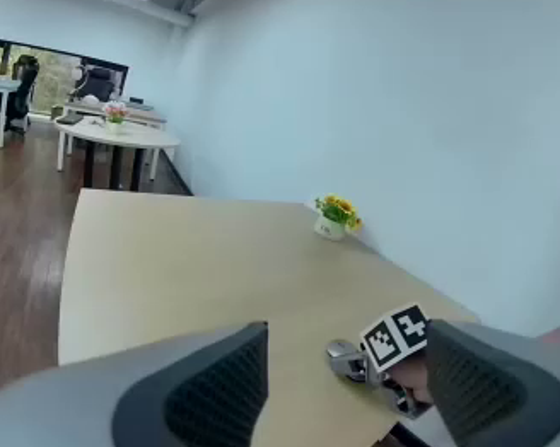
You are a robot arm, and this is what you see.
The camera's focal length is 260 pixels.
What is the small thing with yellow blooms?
a potted flower plant
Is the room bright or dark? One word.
Bright
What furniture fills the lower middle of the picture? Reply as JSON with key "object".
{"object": "table"}
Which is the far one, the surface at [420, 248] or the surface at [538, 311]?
The surface at [420, 248] is the more distant one.
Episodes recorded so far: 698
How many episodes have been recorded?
698 episodes
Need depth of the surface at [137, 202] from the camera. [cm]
Maybe 92.0 centimetres.
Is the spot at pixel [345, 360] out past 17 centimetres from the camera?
Yes
